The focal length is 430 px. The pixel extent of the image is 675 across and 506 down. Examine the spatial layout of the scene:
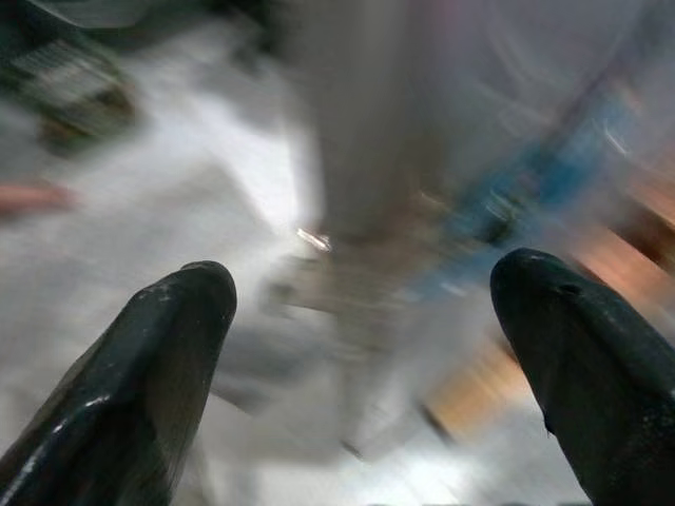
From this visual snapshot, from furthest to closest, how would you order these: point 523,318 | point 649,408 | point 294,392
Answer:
point 294,392 > point 523,318 > point 649,408

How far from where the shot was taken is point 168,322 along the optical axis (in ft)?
0.222

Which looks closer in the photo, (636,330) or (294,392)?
(636,330)

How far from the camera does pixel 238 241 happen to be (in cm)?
92.2

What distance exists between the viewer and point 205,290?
85 millimetres

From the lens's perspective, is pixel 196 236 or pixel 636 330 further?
pixel 196 236

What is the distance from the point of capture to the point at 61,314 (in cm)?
86.5

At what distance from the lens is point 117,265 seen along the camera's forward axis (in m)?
0.913

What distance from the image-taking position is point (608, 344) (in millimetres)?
64

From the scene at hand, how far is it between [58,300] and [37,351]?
104mm

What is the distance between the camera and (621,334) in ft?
0.212

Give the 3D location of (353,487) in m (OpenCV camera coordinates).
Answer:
(0.024, 0.388, 0.706)

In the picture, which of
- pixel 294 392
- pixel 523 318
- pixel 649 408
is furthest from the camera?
pixel 294 392

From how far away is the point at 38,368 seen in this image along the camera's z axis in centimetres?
82.3

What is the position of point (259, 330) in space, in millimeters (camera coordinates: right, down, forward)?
(-158, 157, 860)

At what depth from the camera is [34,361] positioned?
83.0cm

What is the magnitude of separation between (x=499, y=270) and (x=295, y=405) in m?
0.767

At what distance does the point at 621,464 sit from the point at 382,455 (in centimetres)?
73.4

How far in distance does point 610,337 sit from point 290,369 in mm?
812

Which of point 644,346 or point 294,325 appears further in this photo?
point 294,325

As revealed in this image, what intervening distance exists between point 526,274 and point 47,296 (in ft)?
3.386

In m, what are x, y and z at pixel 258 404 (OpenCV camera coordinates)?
(-0.152, 0.289, 0.815)

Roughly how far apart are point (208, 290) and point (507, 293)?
6.4 centimetres
